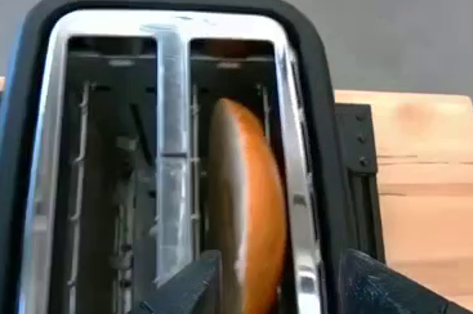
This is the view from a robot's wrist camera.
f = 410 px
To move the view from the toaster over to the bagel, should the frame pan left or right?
right
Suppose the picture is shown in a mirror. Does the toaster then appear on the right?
yes
